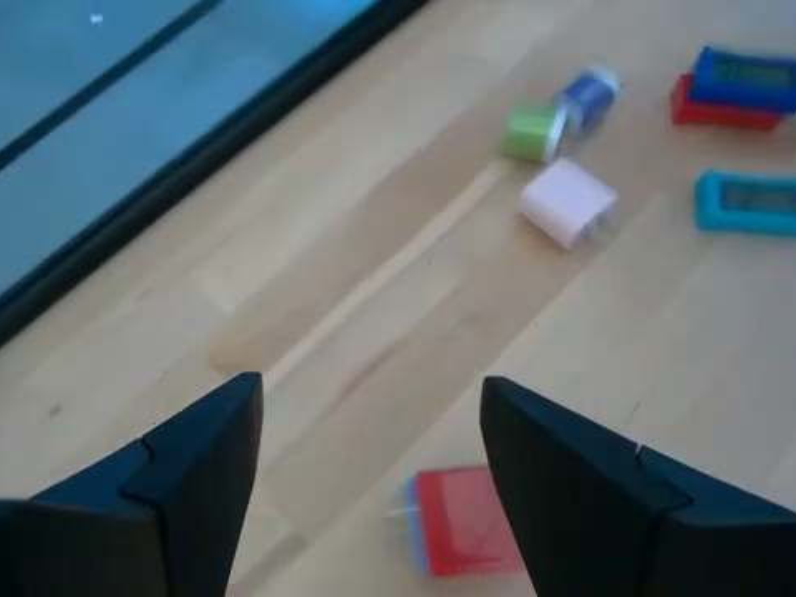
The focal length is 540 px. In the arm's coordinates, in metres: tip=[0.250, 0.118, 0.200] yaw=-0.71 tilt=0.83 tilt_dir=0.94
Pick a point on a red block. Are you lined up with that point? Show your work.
Red block: pixel (465, 518)
Going straight down, the gripper lands at: (375, 511)
Gap right in the image ≈ 0.040 m
Gap up in the image ≈ -0.009 m
Image right, in the arm's axes = (cos(yaw), sin(yaw)) = (cos(-0.71), sin(-0.71)) = (0.758, -0.652)
Image up, in the arm's axes = (-sin(yaw), cos(yaw)) = (0.652, 0.758)
Move = gap right * image right + gap up * image up = 0.040 * (0.758, -0.652) + (-0.009) * (0.652, 0.758) = (0.024, -0.033) m
Target = tip + move = (0.250, 0.118) + (0.024, -0.033) = (0.274, 0.085) m
Distance to move = sqrt(0.024^2 + (-0.033)^2) = 0.041 m
Lined up (within 0.02 m)? 0.041 >= 0.02, so no
